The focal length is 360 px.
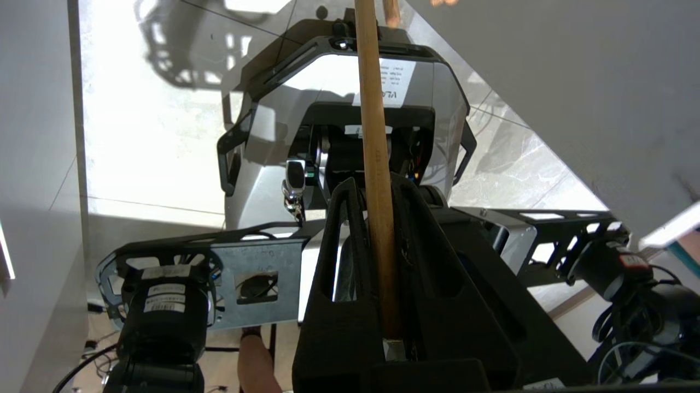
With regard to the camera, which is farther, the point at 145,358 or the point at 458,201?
the point at 458,201

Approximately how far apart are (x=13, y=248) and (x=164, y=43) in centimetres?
46.3

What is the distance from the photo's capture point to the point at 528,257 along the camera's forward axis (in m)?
0.545

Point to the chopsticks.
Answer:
[378, 179]

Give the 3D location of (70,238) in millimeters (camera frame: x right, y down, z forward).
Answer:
(-682, 87, 856)

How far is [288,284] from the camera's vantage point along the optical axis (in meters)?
0.463

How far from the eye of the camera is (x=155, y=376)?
1.083 feet

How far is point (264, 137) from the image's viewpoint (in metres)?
0.665

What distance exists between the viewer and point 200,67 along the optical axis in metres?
0.775

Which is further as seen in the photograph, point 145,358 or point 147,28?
point 147,28

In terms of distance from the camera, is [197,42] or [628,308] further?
[197,42]

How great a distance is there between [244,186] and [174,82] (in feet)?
0.960

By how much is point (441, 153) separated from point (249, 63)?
47.5 centimetres

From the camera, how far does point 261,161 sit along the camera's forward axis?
69.8 cm

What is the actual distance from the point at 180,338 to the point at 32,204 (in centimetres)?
44.4

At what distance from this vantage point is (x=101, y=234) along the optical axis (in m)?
1.055

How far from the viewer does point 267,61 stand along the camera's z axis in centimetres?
79.9

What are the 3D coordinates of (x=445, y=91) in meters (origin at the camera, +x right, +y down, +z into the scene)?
(0.185, -0.212, 0.671)
